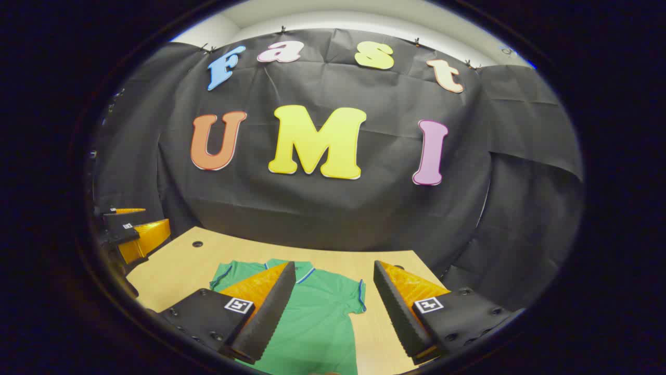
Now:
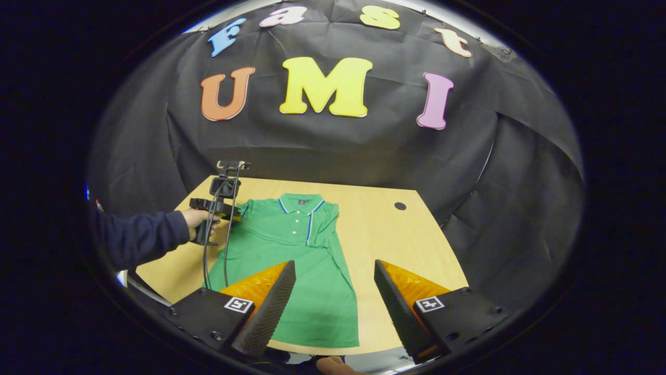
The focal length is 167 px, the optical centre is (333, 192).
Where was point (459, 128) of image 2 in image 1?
[454, 179]
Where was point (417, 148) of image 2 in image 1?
[413, 208]
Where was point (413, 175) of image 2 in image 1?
[409, 236]
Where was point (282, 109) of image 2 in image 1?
[271, 167]
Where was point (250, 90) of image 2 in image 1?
[239, 139]
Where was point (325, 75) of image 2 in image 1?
[318, 129]
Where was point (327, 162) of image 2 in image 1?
[317, 227]
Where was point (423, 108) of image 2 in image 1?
[419, 163]
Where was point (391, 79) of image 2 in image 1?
[385, 132]
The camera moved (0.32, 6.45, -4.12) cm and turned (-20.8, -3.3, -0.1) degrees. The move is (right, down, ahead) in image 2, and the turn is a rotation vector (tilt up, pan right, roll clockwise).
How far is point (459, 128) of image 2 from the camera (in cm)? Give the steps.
Same point in image 1: (454, 179)
Lens distortion: too large to triangulate
Depth ~ 57.2 cm
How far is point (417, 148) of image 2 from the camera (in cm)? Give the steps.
Same point in image 1: (413, 208)
Lens distortion: too large to triangulate
Depth ~ 66.6 cm
